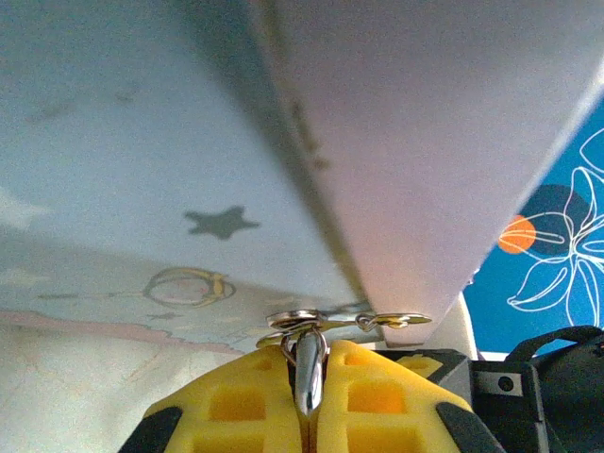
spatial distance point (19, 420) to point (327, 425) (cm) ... 7.7
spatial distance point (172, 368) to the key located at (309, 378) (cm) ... 9.6
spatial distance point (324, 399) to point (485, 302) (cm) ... 60.4
